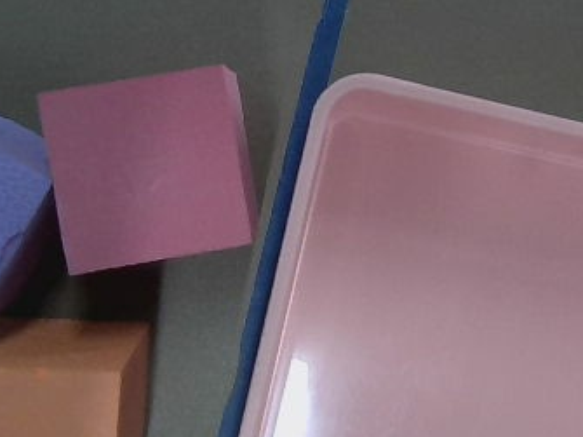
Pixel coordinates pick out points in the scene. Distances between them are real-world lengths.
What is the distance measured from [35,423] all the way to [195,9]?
0.16 meters

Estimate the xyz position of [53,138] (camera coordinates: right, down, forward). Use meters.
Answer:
(-0.073, -0.025, 0.253)

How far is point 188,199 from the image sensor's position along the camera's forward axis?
25.6cm

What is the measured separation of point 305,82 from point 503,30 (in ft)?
0.27

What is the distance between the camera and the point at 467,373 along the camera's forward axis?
329 mm

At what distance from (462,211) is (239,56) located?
10.8cm

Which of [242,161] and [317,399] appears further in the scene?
[317,399]

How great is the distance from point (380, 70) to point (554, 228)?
96mm

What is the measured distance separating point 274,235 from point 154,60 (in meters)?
0.08

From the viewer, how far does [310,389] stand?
33.0 cm

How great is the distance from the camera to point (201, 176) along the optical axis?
0.26 meters

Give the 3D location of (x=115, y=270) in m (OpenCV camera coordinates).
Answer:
(-0.068, 0.020, 0.322)

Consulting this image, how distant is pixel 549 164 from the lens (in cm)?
31.5

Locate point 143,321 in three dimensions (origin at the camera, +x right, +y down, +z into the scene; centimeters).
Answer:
(-5.8, 4.0, 32.5)

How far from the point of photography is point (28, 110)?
12.29 inches

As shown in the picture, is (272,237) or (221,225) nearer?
(221,225)

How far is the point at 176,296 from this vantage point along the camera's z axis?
0.32 metres

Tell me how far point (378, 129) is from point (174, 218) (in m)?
0.10

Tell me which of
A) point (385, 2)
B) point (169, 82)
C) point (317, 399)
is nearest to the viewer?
point (169, 82)

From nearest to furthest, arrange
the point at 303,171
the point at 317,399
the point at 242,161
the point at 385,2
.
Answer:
the point at 303,171, the point at 242,161, the point at 385,2, the point at 317,399

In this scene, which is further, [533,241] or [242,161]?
[533,241]

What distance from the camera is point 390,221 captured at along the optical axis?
32.0 centimetres

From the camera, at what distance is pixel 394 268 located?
1.059 feet
